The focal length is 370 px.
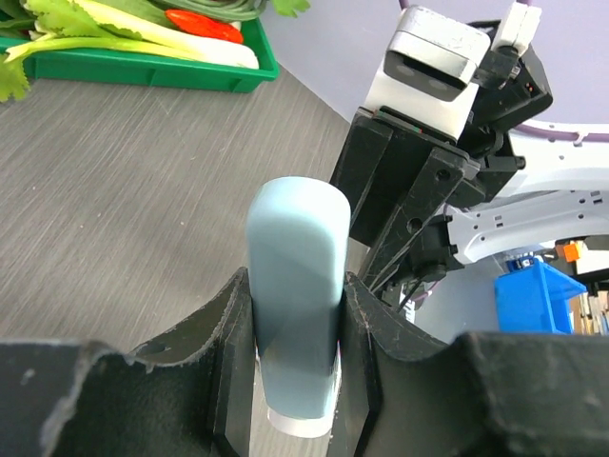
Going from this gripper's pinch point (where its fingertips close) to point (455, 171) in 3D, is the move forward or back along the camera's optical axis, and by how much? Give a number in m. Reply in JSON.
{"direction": "forward", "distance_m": 0.053}

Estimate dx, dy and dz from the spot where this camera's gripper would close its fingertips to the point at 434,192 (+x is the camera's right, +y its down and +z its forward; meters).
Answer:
(0.076, -0.040, 0.062)

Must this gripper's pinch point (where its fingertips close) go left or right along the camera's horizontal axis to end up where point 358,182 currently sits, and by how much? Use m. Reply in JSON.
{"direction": "right", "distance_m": 0.035}

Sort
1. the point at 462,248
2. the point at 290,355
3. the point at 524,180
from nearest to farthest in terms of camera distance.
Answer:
the point at 290,355
the point at 524,180
the point at 462,248

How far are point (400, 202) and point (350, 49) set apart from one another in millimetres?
525

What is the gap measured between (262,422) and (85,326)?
22.2 centimetres

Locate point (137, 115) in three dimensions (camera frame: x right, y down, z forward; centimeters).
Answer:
(-21.2, -14.5, 47.0)

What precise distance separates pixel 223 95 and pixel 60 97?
21.8 centimetres

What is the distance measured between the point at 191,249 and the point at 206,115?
0.673 feet

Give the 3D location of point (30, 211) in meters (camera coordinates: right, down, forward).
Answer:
(-0.273, -0.019, 0.367)

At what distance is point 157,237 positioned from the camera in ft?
1.424

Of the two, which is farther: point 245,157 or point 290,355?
point 245,157

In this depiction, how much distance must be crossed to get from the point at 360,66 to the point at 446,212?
32.5 cm

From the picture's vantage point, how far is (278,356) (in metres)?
0.132

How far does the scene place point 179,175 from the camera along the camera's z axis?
1.565 feet

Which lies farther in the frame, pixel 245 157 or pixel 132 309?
pixel 245 157

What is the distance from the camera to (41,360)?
0.033 metres

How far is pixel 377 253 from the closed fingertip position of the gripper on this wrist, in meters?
0.087

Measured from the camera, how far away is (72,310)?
360 mm

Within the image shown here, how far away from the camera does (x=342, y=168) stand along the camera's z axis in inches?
8.71

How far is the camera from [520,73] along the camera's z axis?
0.758 feet

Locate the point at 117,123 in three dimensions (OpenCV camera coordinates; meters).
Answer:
(-0.228, -0.130, 0.451)

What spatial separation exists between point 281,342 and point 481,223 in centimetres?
44.6

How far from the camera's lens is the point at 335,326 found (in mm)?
122

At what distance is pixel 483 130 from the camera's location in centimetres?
27.7

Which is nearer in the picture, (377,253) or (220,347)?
(220,347)

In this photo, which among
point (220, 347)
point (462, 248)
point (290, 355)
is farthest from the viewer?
point (462, 248)
